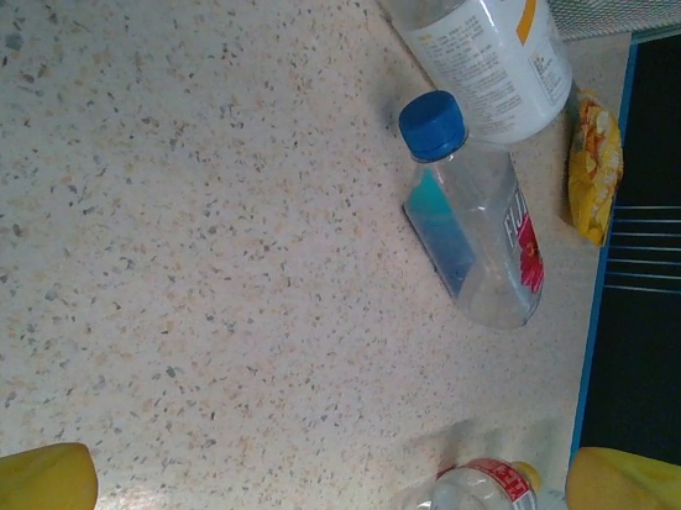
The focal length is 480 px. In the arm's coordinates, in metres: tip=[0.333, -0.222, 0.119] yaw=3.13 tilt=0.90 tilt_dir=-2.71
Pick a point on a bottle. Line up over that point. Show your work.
Bottle: pixel (466, 210)
Where the gripper would land: (95, 367)
Error right in the picture ≈ 0.175 m
Error up in the picture ≈ 0.057 m
Picture right, in the arm's axes = (cos(yaw), sin(yaw)) = (cos(3.13), sin(3.13)) = (-1.000, 0.012)
Picture up, in the arm's axes = (-sin(yaw), cos(yaw)) = (-0.012, -1.000)
Move = error right × picture right + error up × picture up = 0.175 × (-1.000, 0.012) + 0.057 × (-0.012, -1.000) = (-0.176, -0.055) m
New position = tip + move = (0.333, -0.222) + (-0.176, -0.055) = (0.157, -0.277) m
Distance to move = √((-0.176)² + (-0.055)²) = 0.184 m
Already lined up (within 0.02 m)? 0.184 ≥ 0.02, so no
